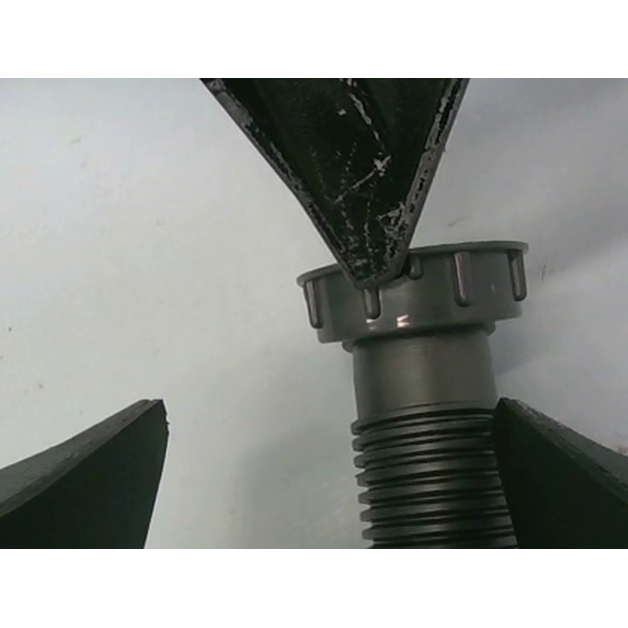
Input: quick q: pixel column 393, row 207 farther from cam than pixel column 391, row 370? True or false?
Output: False
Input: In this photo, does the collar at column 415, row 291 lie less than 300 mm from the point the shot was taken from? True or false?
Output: True
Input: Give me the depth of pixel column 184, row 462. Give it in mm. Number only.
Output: 223
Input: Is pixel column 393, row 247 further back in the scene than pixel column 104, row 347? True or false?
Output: False
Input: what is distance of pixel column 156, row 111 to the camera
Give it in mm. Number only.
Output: 298
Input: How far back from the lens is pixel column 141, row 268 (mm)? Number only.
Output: 262
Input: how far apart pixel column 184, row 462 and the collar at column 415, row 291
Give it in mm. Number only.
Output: 123
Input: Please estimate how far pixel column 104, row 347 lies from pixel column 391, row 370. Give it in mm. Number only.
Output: 145
